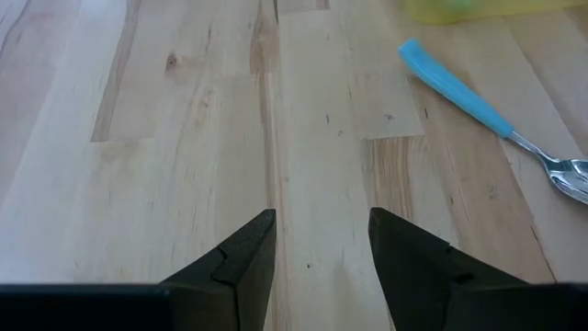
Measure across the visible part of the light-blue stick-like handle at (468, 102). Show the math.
Actual span ≈ 8.6 cm
Endpoints: (402, 45), (506, 136)
Apparent span = √((506 - 402)² + (136 - 45)²) = 138 px
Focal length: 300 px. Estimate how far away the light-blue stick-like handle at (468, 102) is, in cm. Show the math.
Distance from the camera = focal length · actual span / apparent span = 300 · 8.6 / 138 = 18.7 cm
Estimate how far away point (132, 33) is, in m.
0.244
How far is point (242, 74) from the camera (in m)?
0.217
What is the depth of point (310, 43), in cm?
22.8
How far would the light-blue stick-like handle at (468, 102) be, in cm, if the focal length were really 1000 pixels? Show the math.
Distance from the camera = focal length · actual span / apparent span = 1000 · 8.6 / 138 = 62.3 cm
